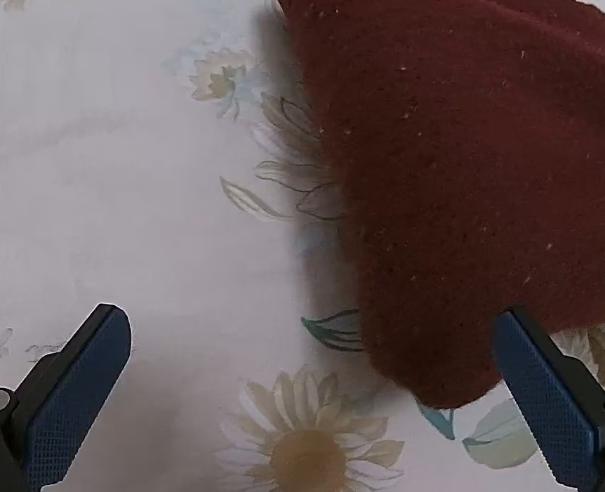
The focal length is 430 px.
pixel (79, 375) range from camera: 87 mm
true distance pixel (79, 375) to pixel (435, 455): 194 mm
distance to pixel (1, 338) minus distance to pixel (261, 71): -52 mm
